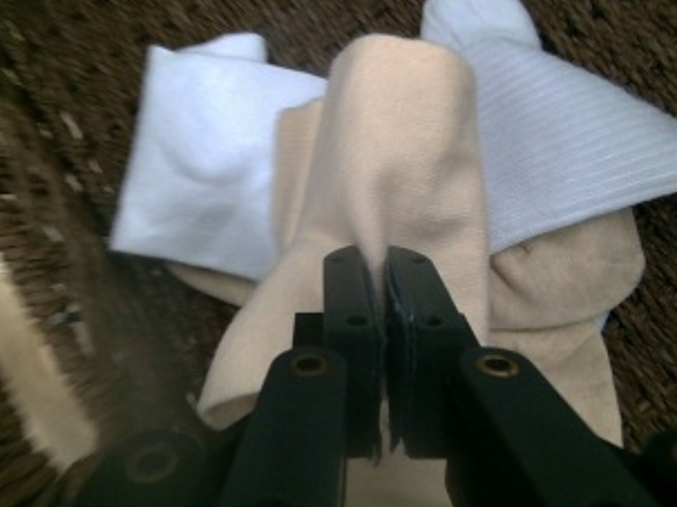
[request] Measure how far the point at (74, 284) and the point at (298, 179) are from each other.
A: 0.050 metres
B: 0.033 metres
C: 0.078 metres
D: 0.120 metres
[reply] C
[request] Estimate how far from the lens the point at (199, 313) is.
A: 0.316 metres
B: 0.188 metres
[reply] B
[request] How much more distant from the viewpoint is the point at (197, 164) than the point at (432, 391)?
A: 0.402 metres
B: 0.093 metres
C: 0.193 metres
D: 0.837 metres
[reply] B
[request] How far is the point at (119, 385) located from the point at (197, 164)?
A: 0.230 metres
B: 0.078 metres
C: 0.134 metres
[reply] B
[request] I want to know how far the point at (135, 48) is from the camera.
A: 0.200 metres
B: 0.142 metres
[reply] A
[request] What distance separates the point at (119, 385) from the camera?
A: 0.036 metres
B: 0.138 metres
C: 0.018 metres
D: 0.070 metres
[reply] B
[request] Say how far the point at (432, 391) is from the point at (135, 48).
A: 0.758 metres
B: 0.380 metres
C: 0.191 metres
[reply] C
